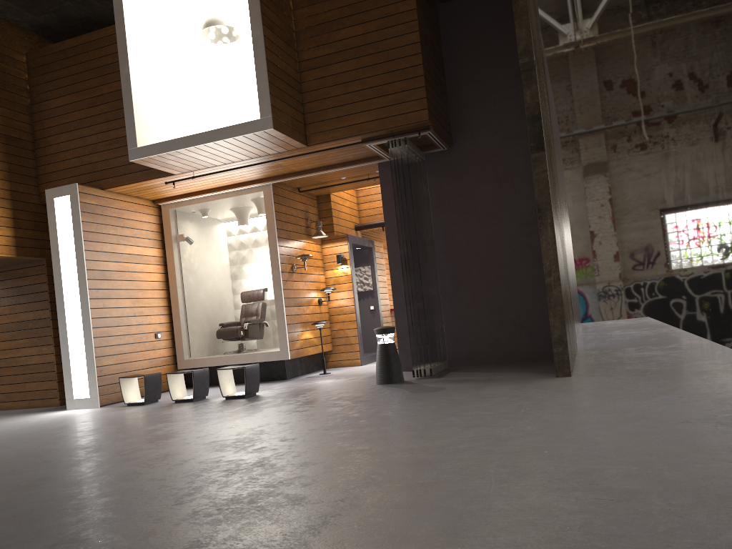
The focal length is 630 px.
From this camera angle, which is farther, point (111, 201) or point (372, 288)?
point (372, 288)

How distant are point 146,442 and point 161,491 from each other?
1.88m

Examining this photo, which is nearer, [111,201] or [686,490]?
[686,490]

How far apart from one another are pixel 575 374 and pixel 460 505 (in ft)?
14.4

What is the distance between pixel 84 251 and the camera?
28.4 ft

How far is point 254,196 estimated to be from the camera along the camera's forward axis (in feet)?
32.7

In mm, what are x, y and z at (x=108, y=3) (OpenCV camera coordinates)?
(-3726, -4381, 9155)

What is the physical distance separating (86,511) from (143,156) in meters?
5.54

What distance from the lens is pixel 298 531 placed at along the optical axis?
8.29 feet

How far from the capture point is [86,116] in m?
9.19

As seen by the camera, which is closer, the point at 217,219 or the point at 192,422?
the point at 192,422

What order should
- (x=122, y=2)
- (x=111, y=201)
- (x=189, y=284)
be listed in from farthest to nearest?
(x=189, y=284)
(x=111, y=201)
(x=122, y=2)

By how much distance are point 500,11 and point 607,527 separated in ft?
26.3

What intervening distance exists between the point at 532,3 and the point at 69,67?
21.5ft

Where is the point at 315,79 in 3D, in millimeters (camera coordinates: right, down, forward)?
(-635, -2855, 7981)

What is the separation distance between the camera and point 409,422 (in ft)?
15.6

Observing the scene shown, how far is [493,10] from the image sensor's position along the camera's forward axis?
28.3ft

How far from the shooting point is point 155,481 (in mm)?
3707

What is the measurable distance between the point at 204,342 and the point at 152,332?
1143 mm

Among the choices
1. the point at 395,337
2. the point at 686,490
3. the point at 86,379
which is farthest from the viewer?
the point at 395,337

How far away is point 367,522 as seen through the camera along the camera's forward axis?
2.55m

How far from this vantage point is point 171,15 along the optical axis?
878 cm

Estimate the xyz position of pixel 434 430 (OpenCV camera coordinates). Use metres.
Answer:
(0.47, 0.85, 4.34)
